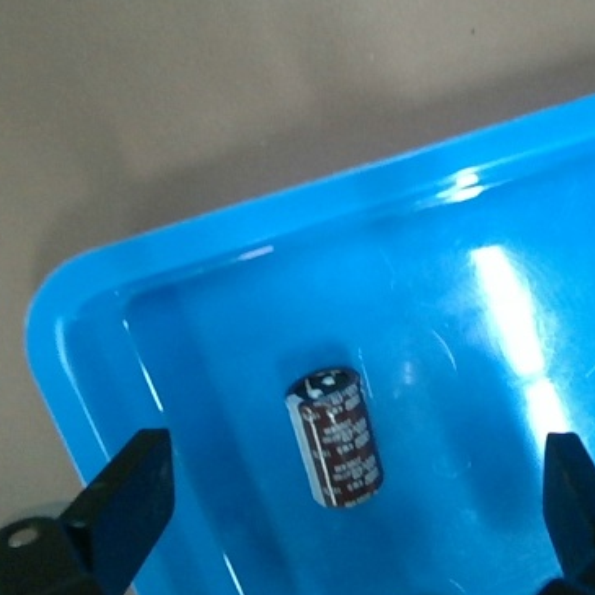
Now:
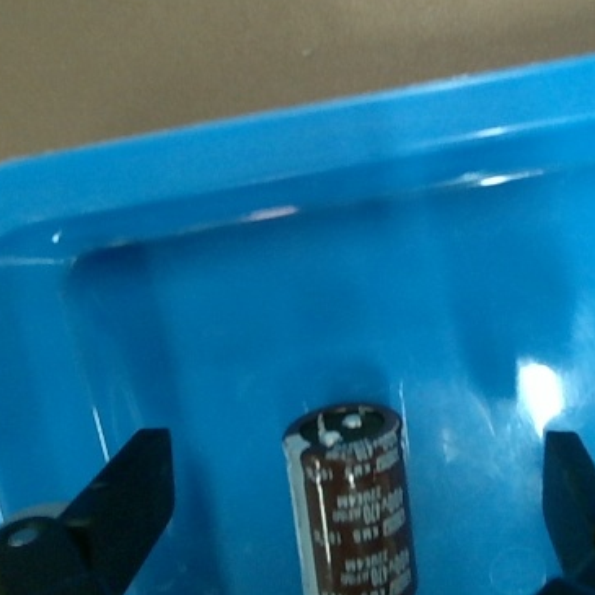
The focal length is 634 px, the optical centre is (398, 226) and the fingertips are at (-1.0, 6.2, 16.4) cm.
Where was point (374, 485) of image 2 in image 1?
[346, 418]
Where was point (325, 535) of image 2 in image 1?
[320, 452]
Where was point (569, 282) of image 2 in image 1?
[466, 270]
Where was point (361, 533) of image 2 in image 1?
[342, 448]
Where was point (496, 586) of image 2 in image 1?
[438, 472]
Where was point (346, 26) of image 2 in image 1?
[290, 121]
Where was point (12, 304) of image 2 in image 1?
[95, 337]
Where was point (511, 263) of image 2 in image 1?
[424, 263]
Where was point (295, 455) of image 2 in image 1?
[294, 407]
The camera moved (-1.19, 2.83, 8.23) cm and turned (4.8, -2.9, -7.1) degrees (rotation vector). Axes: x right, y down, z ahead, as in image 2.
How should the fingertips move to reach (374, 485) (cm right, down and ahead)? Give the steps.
Match in image 1: (346, 418)
Lens distortion: small
Corrected for the turn = (346, 418) rotated by (-4.8, 2.9, 7.1) degrees = (350, 470)
Parallax in x = 350 - 374 = -24 px
Pixels from centre = 350 - 398 = -48 px
Depth = (focal length * move right - pixels from centre * move ahead) / parallax = (634 * (-1.19) - (-48) * 8.23) / (-24) = (-754.46 - (-395.04)) / (-24) = -359.42 / (-24) = 15.0 cm
Right of the camera = (x - centre x) * depth / focal length = (374 - 398) * 15.0 / 634 = -0.6 cm
Down from the camera = (y - centre y) * depth / focal length = (485 - 226) * 15.0 / 634 = 6.1 cm
Offset = (right, down, depth) - fingertips = (-0.6, 6.1, 15.0) - (-1.0, 6.2, 16.4) = (0.4, -0.1, -1.4) cm
If I closed now, would that point be between the fingertips? yes
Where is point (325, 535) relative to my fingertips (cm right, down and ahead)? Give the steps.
Match in image 1: (320, 452)
Lens distortion: small
Corrected for the turn = (320, 452) rotated by (-4.8, 2.9, 7.1) degrees = (319, 502)
Parallax in y = 502 - 535 = -33 px
Pixels from centre = 502 - 226 = 276 px
Depth = (focal length * move down - pixels from centre * move ahead) / parallax = (634 * 2.83 - 276 * 8.23) / (-33) = (1794.22 - 2271.48) / (-33) = -477.26 / (-33) = 14.5 cm
Right of the camera = (x - centre x) * depth / focal length = (325 - 398) * 14.5 / 634 = -1.7 cm
Down from the camera = (y - centre y) * depth / focal length = (535 - 226) * 14.5 / 634 = 7.1 cm
Offset = (right, down, depth) - fingertips = (-1.7, 7.1, 14.5) - (-1.0, 6.2, 16.4) = (-0.7, 0.9, -1.9) cm
If I closed now, would that point be between the fingertips? yes
